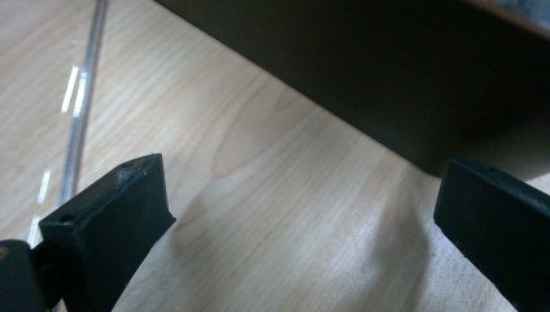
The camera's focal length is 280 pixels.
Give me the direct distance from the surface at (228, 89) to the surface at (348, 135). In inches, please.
2.2 inches
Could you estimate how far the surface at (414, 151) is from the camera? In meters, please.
0.104 meters
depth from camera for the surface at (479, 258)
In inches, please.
2.8 inches
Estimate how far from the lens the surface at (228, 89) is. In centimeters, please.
12.5 centimeters
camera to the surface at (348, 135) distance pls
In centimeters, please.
11.6 centimeters
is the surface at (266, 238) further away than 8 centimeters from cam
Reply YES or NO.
YES
